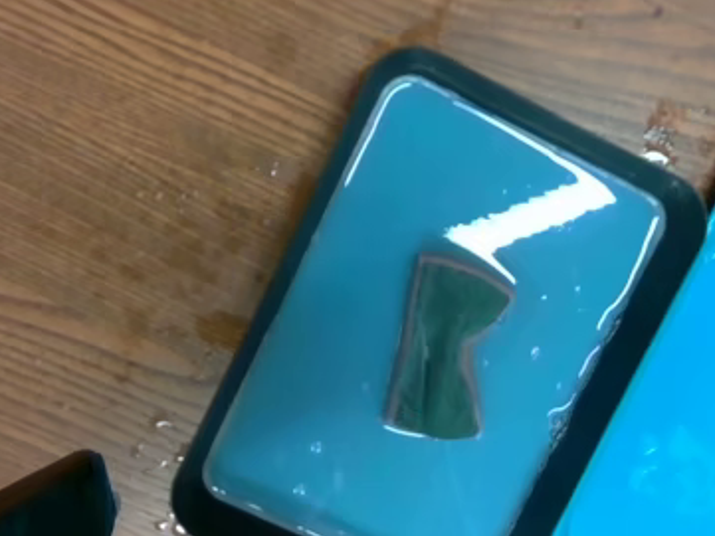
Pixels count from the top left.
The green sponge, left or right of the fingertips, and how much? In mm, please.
Taken left-right from the claw, the green sponge is located 19 millimetres to the right.

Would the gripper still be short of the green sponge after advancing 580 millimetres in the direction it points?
No.

